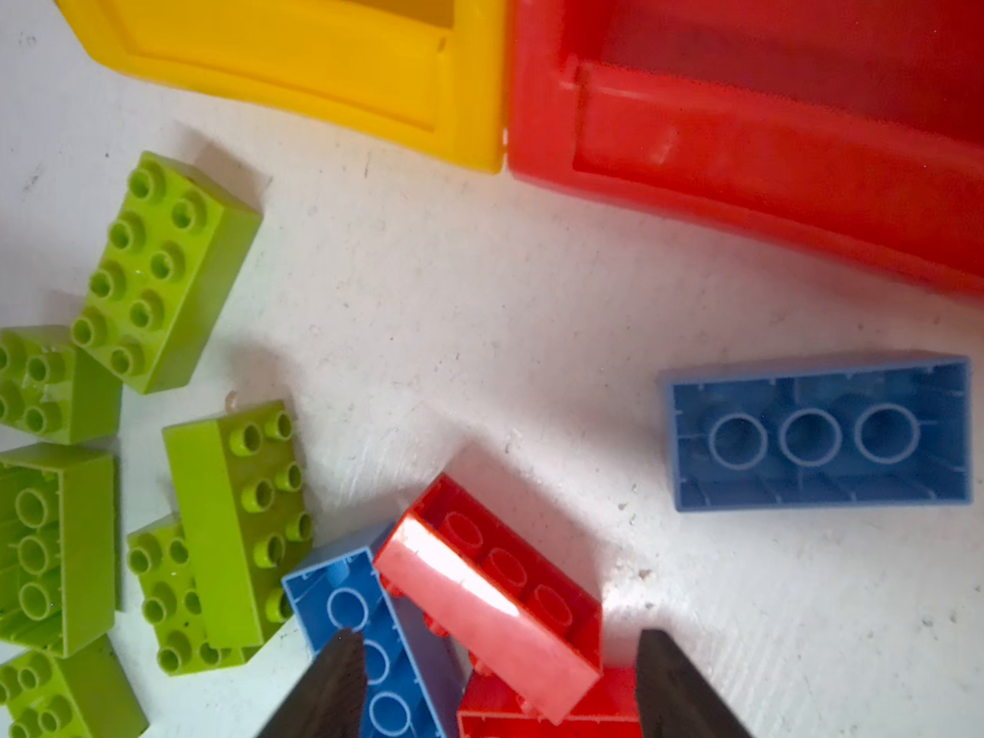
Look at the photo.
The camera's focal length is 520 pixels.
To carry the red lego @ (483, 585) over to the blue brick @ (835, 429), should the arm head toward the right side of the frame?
yes
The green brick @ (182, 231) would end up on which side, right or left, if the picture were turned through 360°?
left
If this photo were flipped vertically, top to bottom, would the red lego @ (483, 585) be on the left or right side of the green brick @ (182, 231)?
right
